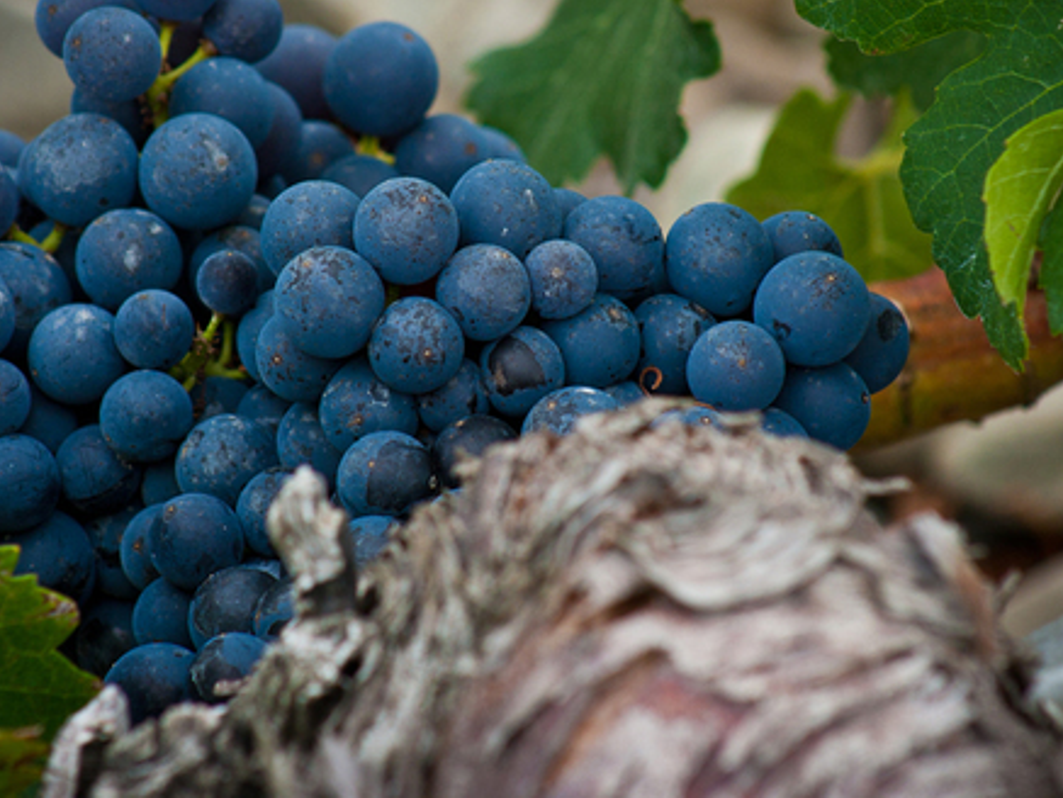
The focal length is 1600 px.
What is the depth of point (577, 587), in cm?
14.7
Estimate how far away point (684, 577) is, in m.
0.14
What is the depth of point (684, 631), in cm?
14.4
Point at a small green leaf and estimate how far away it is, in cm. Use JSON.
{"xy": [1032, 190], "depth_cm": 18.8}
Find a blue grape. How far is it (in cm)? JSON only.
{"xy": [79, 169], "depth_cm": 20.1}
